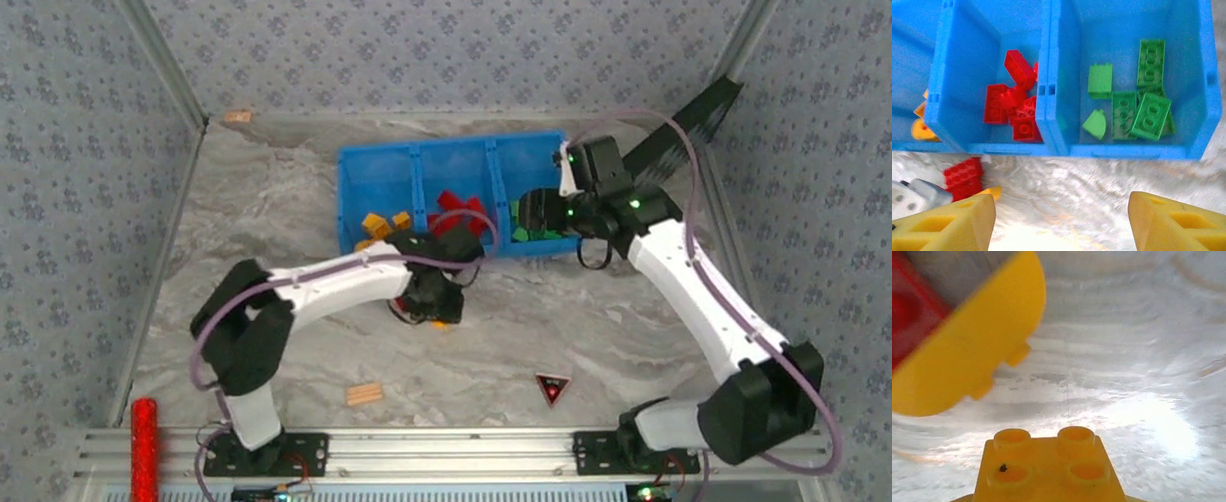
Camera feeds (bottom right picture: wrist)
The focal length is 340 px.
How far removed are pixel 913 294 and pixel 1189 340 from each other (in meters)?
0.106

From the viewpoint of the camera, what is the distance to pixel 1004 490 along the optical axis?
6.4 centimetres

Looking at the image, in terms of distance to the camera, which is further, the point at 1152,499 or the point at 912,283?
the point at 1152,499

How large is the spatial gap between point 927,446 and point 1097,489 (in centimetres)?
9.3

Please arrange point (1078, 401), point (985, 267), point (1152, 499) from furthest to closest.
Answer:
point (1152, 499) → point (1078, 401) → point (985, 267)

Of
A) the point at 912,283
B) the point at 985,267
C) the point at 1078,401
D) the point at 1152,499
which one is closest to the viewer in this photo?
the point at 912,283

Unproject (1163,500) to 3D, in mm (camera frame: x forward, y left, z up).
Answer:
(163, -50, -60)

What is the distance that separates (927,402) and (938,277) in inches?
1.87

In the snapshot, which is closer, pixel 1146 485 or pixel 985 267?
pixel 985 267

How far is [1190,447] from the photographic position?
15.7 cm

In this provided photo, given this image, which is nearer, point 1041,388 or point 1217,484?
point 1041,388

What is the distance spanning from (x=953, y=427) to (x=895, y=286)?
2.35 inches

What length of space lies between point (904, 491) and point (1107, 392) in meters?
0.096

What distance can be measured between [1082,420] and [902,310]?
82mm

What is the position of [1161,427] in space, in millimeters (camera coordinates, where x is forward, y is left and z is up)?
(151, -45, -23)

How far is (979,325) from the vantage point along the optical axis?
96 mm

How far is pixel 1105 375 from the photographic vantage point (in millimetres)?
140

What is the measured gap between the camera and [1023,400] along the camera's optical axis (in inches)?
5.40

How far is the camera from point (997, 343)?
99 millimetres

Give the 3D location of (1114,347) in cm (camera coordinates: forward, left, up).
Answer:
(13.7, -2.2, 1.2)

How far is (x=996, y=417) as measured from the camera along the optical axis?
13.7 cm

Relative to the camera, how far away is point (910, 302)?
0.102 meters

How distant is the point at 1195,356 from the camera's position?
5.68 inches
